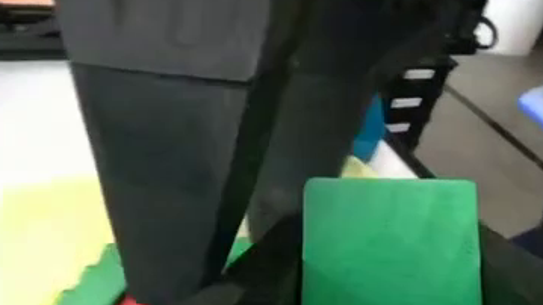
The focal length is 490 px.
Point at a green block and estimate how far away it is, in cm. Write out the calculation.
Position in the image: (389, 296)
Opposite edges: (305, 268), (479, 270)
Apparent size = √((479 − 305)² + (270 − 268)²) = 174 px
Physical size ≈ 3.0 cm
Depth = focal length × physical size / apparent size = 490 × 3.0 / 174 = 8.4 cm
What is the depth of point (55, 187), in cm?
22.3
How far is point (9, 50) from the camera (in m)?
0.397
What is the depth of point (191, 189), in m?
0.072
